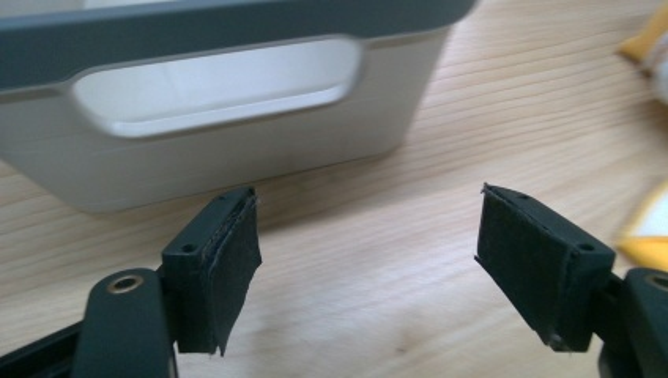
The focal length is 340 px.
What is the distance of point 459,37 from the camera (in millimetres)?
243

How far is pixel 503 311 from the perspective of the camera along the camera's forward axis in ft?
0.451

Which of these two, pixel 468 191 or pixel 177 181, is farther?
pixel 468 191

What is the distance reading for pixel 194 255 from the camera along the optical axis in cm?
6.5

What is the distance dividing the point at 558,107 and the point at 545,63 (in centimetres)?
4.3

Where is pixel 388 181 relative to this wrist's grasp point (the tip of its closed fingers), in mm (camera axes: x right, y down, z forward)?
(17, -11, 57)

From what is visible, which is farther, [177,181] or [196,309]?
[177,181]

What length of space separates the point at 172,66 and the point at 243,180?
0.106m

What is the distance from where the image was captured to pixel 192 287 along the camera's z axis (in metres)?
0.066

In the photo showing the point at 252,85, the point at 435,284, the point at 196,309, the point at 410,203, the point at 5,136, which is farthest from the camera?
the point at 252,85

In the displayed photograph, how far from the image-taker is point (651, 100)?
0.215 m

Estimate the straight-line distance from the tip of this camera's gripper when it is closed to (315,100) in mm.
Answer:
45

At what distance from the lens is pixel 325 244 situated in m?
0.150

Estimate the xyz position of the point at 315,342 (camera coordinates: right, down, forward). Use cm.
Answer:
(-0.7, 5.8, 12.8)

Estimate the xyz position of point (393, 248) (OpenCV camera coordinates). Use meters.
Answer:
(0.026, 0.026, 0.151)

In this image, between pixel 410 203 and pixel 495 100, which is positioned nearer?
pixel 410 203

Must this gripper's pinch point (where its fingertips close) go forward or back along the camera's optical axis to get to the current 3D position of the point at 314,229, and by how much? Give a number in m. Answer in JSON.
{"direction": "forward", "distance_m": 0.040}

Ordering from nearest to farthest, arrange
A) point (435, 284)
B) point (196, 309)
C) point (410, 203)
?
point (196, 309) < point (435, 284) < point (410, 203)

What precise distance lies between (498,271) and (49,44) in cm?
12.2

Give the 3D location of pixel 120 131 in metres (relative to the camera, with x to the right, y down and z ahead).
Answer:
(-0.068, -0.019, 0.109)

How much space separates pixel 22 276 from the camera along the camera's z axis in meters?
0.138

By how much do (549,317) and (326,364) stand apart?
0.263ft

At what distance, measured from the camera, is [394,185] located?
0.556 feet

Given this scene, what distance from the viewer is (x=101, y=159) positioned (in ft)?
0.397

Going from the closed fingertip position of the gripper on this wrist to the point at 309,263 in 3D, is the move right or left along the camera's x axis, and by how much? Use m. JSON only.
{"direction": "left", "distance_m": 0.020}

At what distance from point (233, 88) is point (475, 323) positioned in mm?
177

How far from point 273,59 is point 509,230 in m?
0.185
